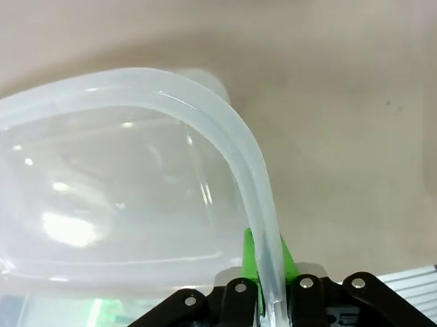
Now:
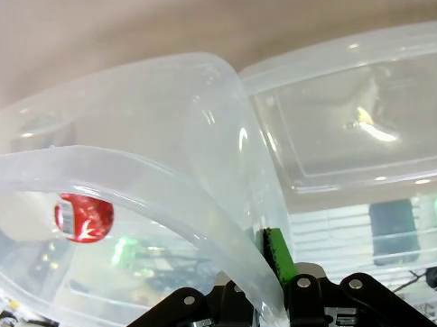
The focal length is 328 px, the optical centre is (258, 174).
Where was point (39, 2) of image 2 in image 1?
out of view
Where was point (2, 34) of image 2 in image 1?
out of view
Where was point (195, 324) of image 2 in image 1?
on the gripper
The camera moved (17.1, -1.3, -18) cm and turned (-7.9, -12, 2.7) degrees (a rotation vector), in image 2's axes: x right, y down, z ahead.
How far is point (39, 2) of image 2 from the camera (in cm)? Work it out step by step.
Same point in image 1: out of view, so can't triangulate
Estimated depth ≈ 25.1 cm
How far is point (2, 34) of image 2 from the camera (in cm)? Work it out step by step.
Same point in image 1: out of view, so can't triangulate
Estimated depth ≈ 27.7 cm
